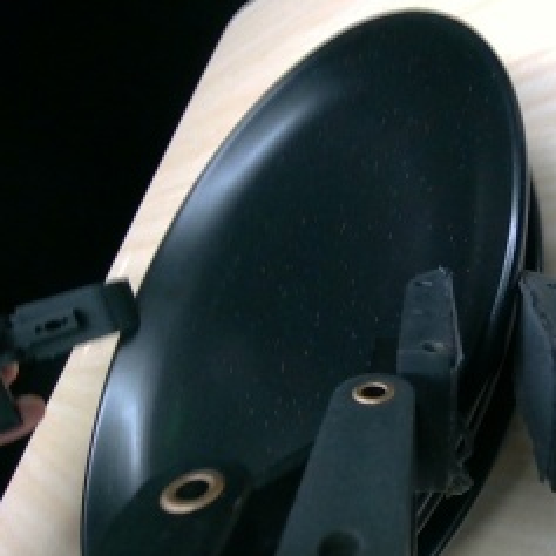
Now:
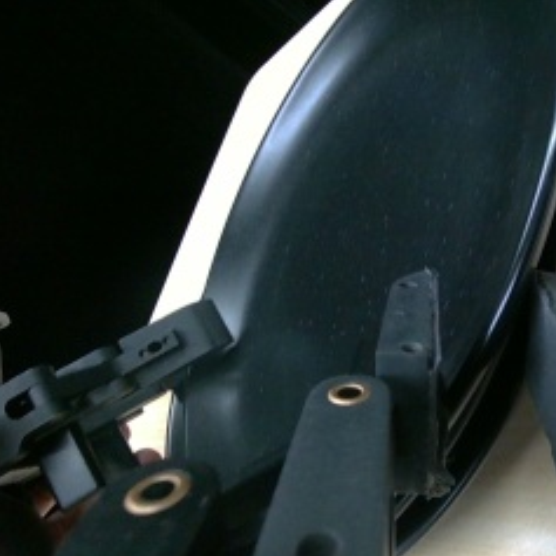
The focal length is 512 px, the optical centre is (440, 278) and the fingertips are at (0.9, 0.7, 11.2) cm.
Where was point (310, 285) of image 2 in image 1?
[257, 296]
